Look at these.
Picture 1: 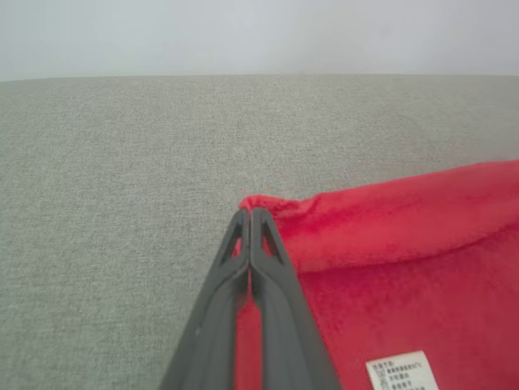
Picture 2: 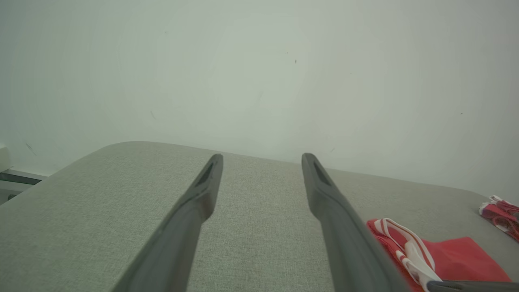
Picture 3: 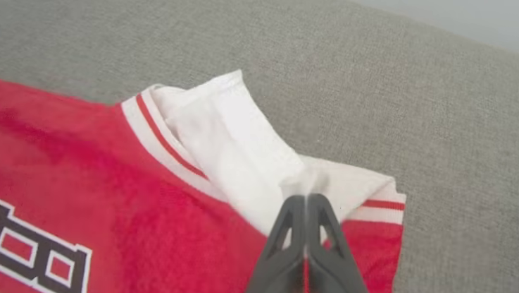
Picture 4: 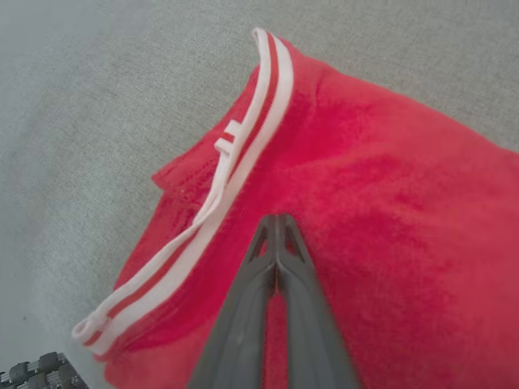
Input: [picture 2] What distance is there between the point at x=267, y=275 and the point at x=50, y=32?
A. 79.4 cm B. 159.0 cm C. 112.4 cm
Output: A
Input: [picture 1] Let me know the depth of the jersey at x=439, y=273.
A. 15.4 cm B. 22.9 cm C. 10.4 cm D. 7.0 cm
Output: A
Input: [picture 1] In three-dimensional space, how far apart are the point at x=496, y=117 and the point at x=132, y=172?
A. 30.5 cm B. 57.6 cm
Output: A
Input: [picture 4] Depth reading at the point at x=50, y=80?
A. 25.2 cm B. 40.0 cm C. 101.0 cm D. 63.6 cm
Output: A
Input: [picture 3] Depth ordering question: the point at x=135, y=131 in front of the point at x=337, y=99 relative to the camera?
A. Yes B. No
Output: A
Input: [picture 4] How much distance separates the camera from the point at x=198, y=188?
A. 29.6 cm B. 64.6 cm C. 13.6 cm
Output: C
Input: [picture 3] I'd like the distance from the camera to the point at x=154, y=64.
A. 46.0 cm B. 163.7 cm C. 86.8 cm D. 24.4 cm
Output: D
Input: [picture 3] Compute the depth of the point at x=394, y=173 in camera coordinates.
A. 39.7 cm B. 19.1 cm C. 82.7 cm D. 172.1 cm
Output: B
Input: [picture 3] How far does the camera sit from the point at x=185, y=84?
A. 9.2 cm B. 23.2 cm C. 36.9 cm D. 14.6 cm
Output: B
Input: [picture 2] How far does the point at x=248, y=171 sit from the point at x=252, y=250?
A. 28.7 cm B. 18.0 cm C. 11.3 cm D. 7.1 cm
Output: B
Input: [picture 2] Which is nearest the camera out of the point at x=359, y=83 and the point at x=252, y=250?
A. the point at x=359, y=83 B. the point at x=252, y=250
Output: B
